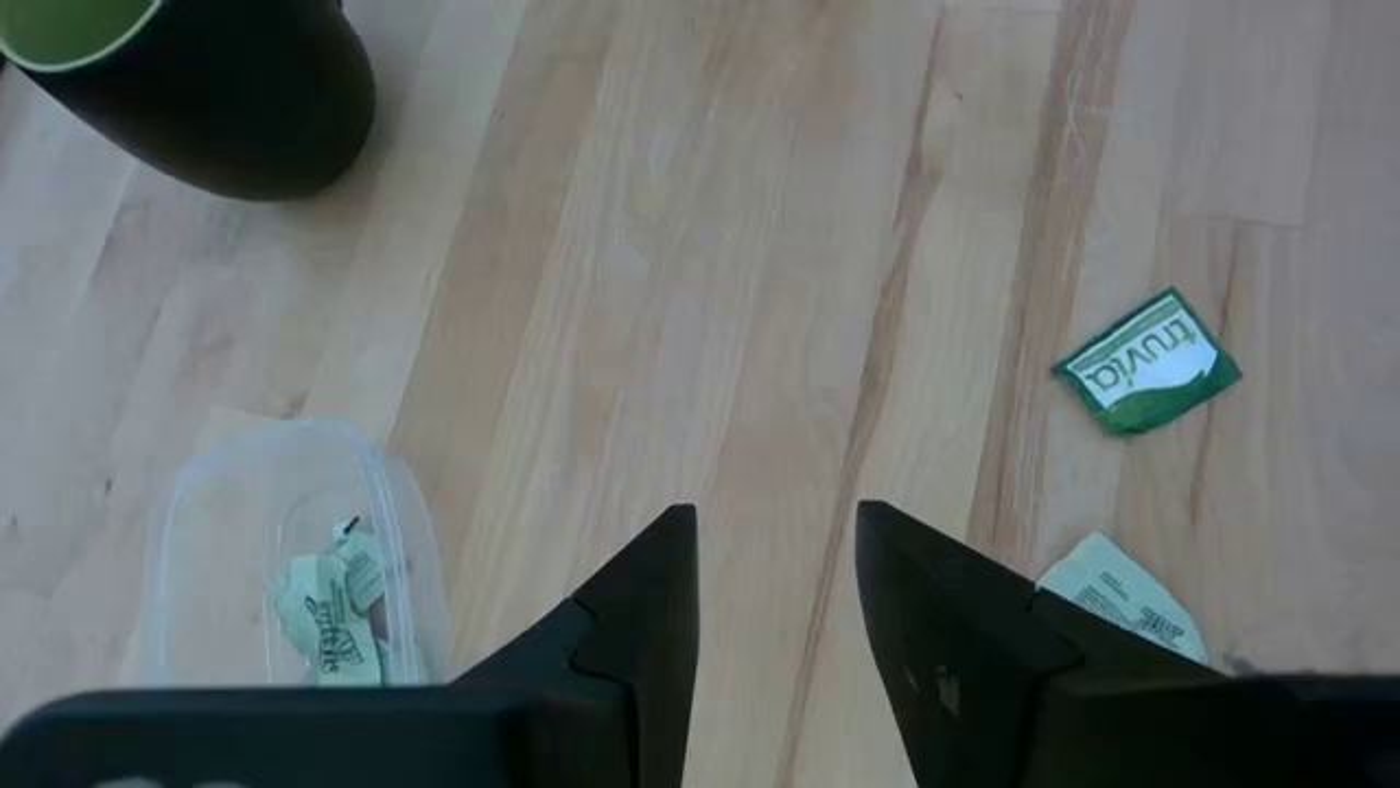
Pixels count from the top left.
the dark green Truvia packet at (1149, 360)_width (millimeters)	52
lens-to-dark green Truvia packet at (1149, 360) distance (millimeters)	248
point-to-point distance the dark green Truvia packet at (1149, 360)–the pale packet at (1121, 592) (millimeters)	81
